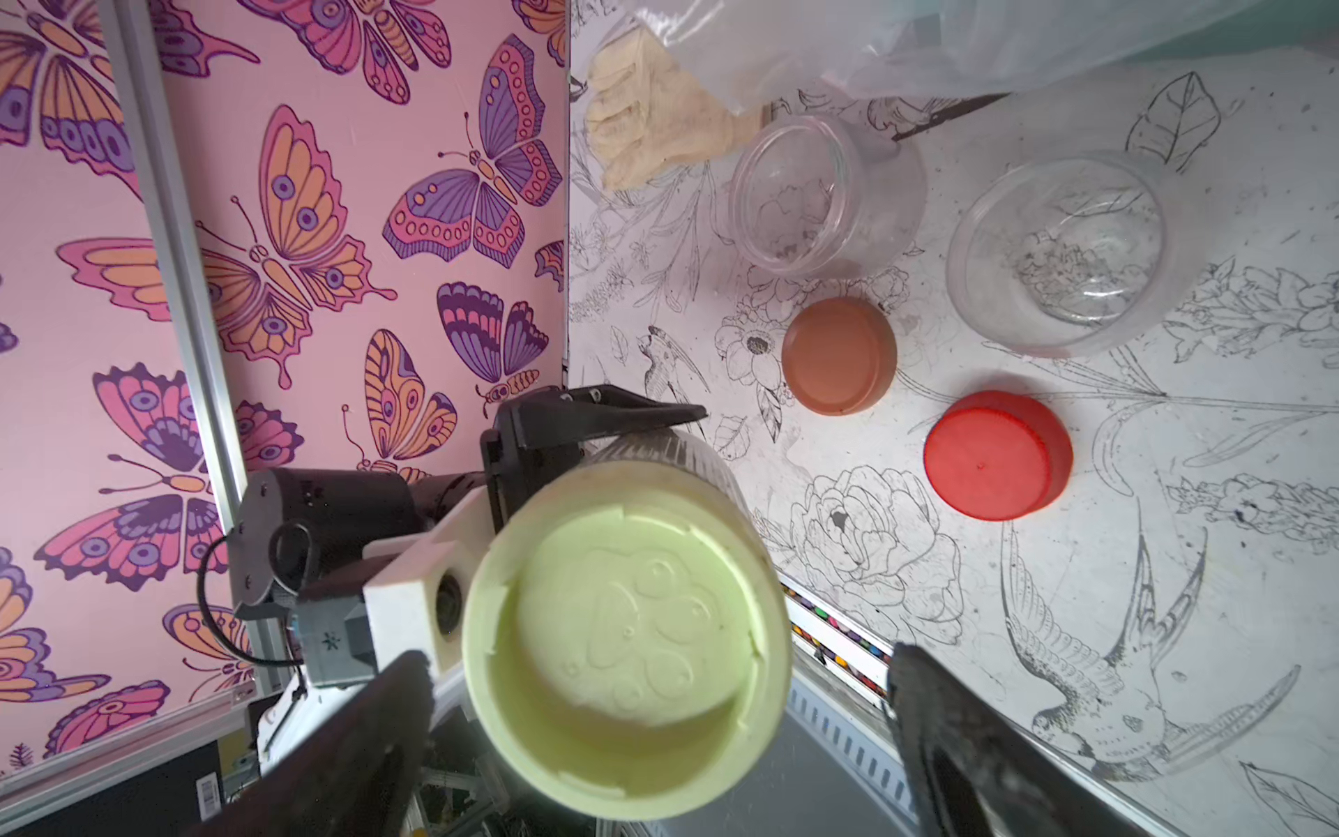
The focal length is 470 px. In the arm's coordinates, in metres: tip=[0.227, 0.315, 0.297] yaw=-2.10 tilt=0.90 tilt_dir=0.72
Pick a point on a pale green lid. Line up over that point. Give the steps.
Pale green lid: at (630, 640)
Where the gripper would land: (749, 622)
Offset right in the picture: about -0.022 m
Offset up in the picture: about -0.010 m
Picture right, in the arm's axes = (cos(yaw), sin(yaw)) = (cos(-2.10), sin(-2.10)) = (-0.505, -0.863)
Picture up, in the arm's axes = (-sin(yaw), cos(yaw)) = (0.863, -0.505)
Move = offset right * picture right + offset up * picture up = -0.022 * (-0.505, -0.863) + (-0.010) * (0.863, -0.505) = (0.002, 0.024) m
Target = tip + move = (0.227, 0.315) + (0.002, 0.024) = (0.229, 0.339) m
Distance to move = sqrt(0.002^2 + 0.024^2) = 0.024 m
Already lined up (within 0.02 m)? 0.024 >= 0.02, so no
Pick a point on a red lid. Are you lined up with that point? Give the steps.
Red lid: at (997, 446)
Where the gripper would land: (749, 622)
Offset right in the picture: about -0.012 m, ignoring height (the point only appears right of the landing spot because of the viewpoint)
Offset up in the picture: about -0.005 m, ignoring height (the point only appears above the landing spot because of the viewpoint)
Picture right, in the arm's axes = (cos(yaw), sin(yaw)) = (cos(-2.10), sin(-2.10)) = (-0.505, -0.863)
Picture up, in the arm's axes = (-sin(yaw), cos(yaw)) = (0.863, -0.505)
Move = offset right * picture right + offset up * picture up = -0.012 * (-0.505, -0.863) + (-0.005) * (0.863, -0.505) = (0.002, 0.013) m
Target = tip + move = (0.227, 0.315) + (0.002, 0.013) = (0.229, 0.328) m
Distance to move = sqrt(0.002^2 + 0.013^2) = 0.013 m
Lined up (within 0.02 m)? 0.013 < 0.02, so yes
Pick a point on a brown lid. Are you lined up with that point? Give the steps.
Brown lid: at (839, 347)
Where the gripper would land: (749, 622)
Offset right in the picture: about -0.119 m, ignoring height (the point only appears right of the landing spot because of the viewpoint)
Offset up in the picture: about 0.039 m
Picture right, in the arm's axes = (cos(yaw), sin(yaw)) = (cos(-2.10), sin(-2.10)) = (-0.505, -0.863)
Picture up, in the arm's axes = (-sin(yaw), cos(yaw)) = (0.863, -0.505)
Move = offset right * picture right + offset up * picture up = -0.119 * (-0.505, -0.863) + 0.039 * (0.863, -0.505) = (0.094, 0.083) m
Target = tip + move = (0.227, 0.315) + (0.094, 0.083) = (0.321, 0.398) m
Distance to move = sqrt(0.094^2 + 0.083^2) = 0.125 m
Lined up (within 0.02 m)? 0.125 >= 0.02, so no
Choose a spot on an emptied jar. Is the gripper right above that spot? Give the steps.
Emptied jar: at (830, 184)
Where the gripper would land: (749, 622)
Offset right in the picture: about -0.085 m, ignoring height (the point only appears right of the landing spot because of the viewpoint)
Offset up in the picture: about 0.125 m
Picture right, in the arm's axes = (cos(yaw), sin(yaw)) = (cos(-2.10), sin(-2.10)) = (-0.505, -0.863)
Picture up, in the arm's axes = (-sin(yaw), cos(yaw)) = (0.863, -0.505)
Move = offset right * picture right + offset up * picture up = -0.085 * (-0.505, -0.863) + 0.125 * (0.863, -0.505) = (0.151, 0.010) m
Target = tip + move = (0.227, 0.315) + (0.151, 0.010) = (0.378, 0.325) m
Distance to move = sqrt(0.151^2 + 0.010^2) = 0.151 m
Lined up (within 0.02 m)? 0.151 >= 0.02, so no
